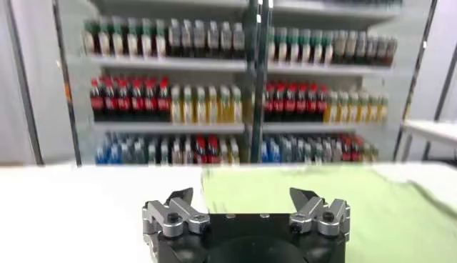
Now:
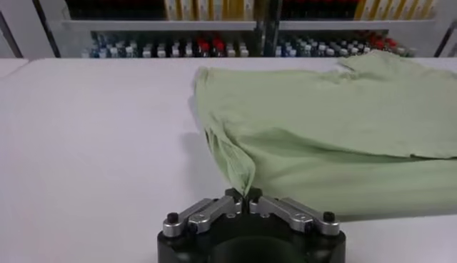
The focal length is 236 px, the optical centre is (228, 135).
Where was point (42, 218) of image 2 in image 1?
out of view
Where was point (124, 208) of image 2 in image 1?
out of view
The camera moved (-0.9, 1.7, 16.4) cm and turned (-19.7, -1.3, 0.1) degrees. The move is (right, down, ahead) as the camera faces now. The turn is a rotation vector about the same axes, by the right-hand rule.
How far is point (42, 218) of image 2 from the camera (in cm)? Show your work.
Match in image 1: out of view, so can't triangulate
Depth ≈ 20.9 cm
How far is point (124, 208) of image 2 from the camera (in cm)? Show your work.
Match in image 1: out of view, so can't triangulate
Depth ≈ 22.0 cm
